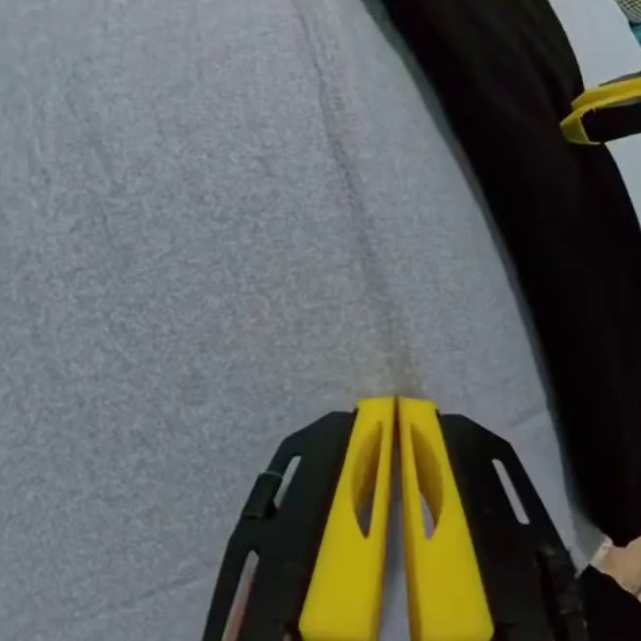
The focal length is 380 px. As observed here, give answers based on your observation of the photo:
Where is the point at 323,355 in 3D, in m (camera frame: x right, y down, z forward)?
(0.001, 0.013, 0.142)

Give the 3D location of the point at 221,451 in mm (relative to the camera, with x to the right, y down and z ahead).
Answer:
(-35, 43, 124)

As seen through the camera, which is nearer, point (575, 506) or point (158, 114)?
point (158, 114)

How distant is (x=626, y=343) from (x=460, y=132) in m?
0.161

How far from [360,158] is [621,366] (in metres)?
0.188

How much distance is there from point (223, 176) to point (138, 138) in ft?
0.119

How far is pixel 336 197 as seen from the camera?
0.503 feet

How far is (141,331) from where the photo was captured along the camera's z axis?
0.121 m

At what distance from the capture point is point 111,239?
0.122m

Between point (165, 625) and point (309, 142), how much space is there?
7.58 inches

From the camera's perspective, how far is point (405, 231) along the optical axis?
0.163 meters

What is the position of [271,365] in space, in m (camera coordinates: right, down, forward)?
(-0.017, 0.015, 0.135)

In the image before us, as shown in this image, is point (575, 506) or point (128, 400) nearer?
point (128, 400)

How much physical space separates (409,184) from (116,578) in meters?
0.195

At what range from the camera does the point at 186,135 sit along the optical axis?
0.445ft

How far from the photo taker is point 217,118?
0.141m

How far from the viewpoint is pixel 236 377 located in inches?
5.11

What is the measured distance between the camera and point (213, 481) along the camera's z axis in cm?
12.1

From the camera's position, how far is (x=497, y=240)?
0.184 meters

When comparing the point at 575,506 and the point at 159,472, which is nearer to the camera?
the point at 159,472

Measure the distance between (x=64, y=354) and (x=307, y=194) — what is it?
103mm
